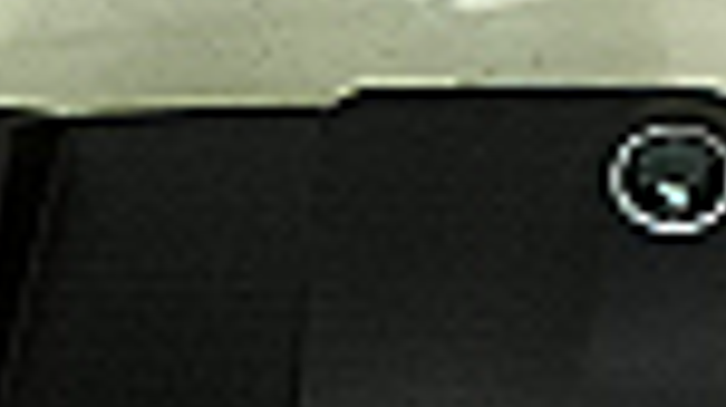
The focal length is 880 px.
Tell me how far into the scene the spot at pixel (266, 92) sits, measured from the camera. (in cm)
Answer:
79.5 centimetres
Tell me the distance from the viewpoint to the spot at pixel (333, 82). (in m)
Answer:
0.787 metres
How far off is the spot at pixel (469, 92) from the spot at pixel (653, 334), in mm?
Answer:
148 millimetres
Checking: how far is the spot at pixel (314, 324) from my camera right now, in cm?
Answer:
43.4 centimetres
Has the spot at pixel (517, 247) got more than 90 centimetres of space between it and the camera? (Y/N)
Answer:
N
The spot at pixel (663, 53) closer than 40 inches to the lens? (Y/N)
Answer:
Y
